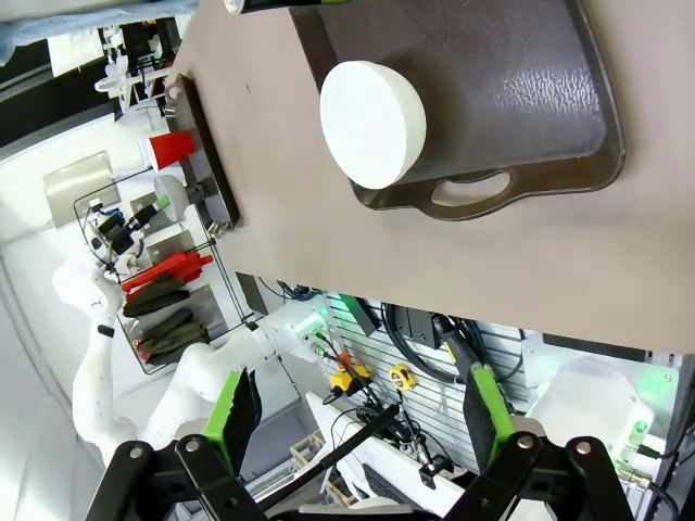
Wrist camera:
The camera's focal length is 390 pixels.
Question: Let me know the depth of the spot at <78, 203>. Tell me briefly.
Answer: Roughly 354.3 centimeters.

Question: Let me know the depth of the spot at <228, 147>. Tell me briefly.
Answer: That's 74.4 centimeters.

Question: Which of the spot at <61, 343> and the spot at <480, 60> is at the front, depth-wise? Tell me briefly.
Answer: Closer: the spot at <480, 60>

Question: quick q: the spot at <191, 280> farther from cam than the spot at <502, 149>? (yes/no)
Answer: Yes

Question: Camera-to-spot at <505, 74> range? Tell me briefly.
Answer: I'd estimate 24.6 centimeters.

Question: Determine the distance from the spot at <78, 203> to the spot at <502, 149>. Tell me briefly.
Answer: ~454.9 centimeters

